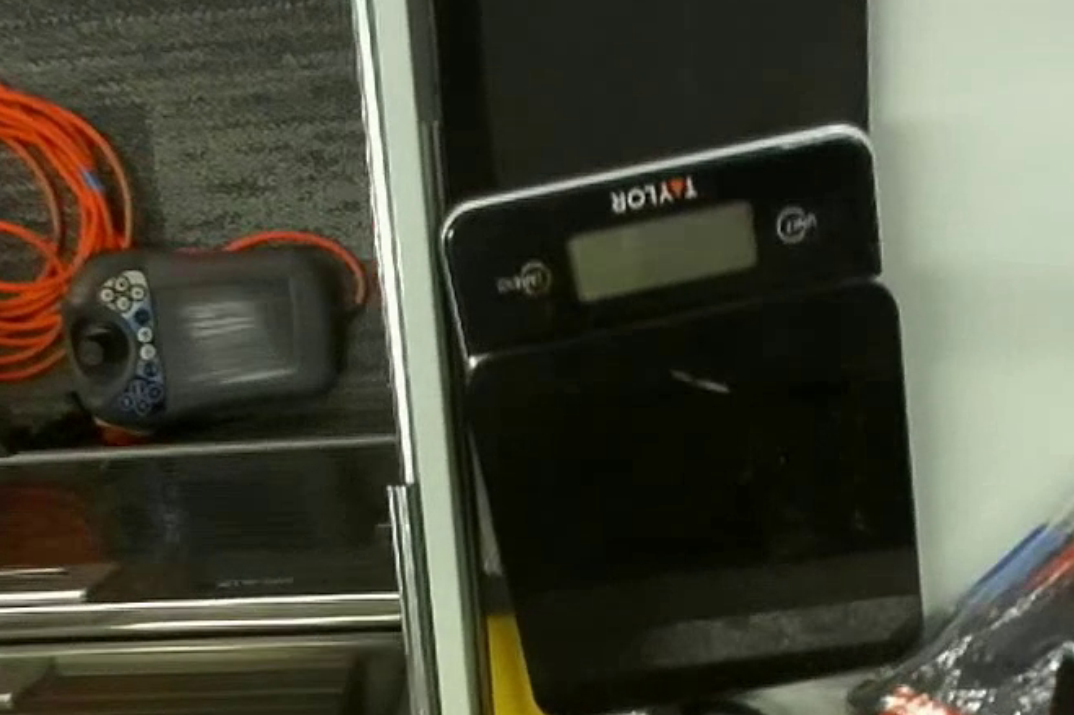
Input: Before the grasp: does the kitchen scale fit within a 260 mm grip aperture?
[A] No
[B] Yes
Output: [B]
